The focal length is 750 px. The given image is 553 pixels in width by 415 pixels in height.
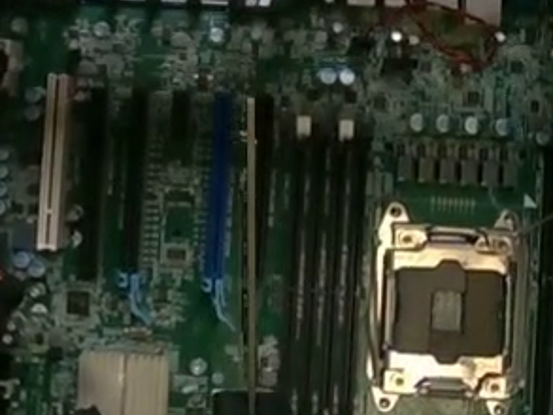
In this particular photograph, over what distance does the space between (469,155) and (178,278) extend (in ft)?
0.52

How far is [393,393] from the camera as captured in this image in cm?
38.2

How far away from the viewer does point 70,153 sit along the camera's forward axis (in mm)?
363

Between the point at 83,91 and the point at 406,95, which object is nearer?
the point at 83,91

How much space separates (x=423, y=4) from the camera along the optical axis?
0.35m

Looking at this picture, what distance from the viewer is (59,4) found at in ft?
1.18

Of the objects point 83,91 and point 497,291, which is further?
point 497,291

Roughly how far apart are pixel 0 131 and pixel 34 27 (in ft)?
0.18

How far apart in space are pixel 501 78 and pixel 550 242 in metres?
0.09

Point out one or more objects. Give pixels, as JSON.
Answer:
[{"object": "ram", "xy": [250, 244]}]

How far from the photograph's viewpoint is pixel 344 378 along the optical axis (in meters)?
0.38

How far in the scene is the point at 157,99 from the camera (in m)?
0.37

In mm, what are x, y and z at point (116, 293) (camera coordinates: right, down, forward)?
(-81, 43, 372)

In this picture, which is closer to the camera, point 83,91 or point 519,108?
point 83,91

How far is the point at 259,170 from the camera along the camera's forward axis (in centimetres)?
37.2

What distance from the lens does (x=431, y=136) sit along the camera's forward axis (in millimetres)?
380

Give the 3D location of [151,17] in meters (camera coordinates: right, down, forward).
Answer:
(-0.063, -0.096, 0.366)

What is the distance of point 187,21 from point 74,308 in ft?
0.51
